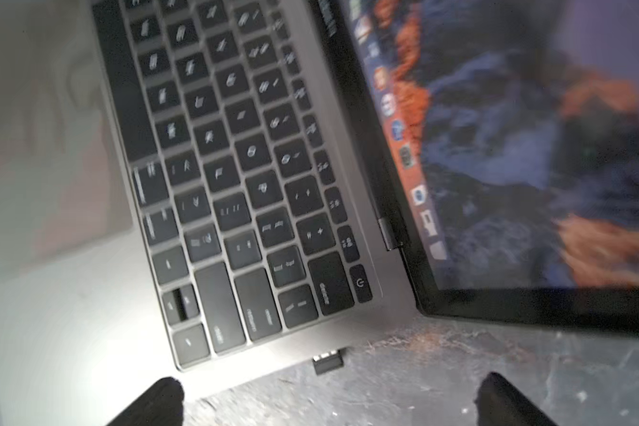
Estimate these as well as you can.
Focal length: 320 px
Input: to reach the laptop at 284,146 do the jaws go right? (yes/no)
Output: no
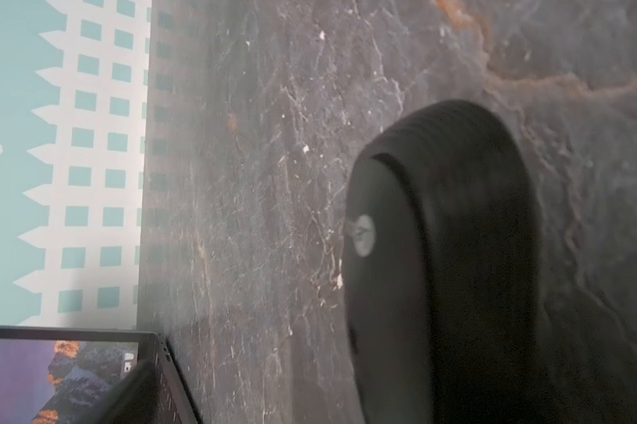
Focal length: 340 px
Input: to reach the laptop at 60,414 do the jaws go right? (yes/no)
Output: no
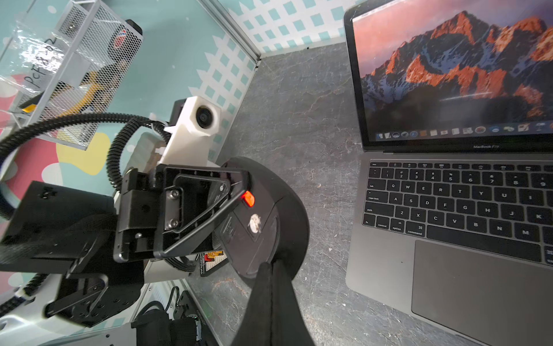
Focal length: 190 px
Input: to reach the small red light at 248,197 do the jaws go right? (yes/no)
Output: no
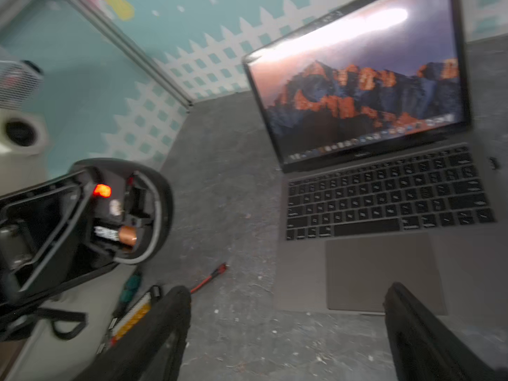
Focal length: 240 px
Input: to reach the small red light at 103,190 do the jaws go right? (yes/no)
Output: no
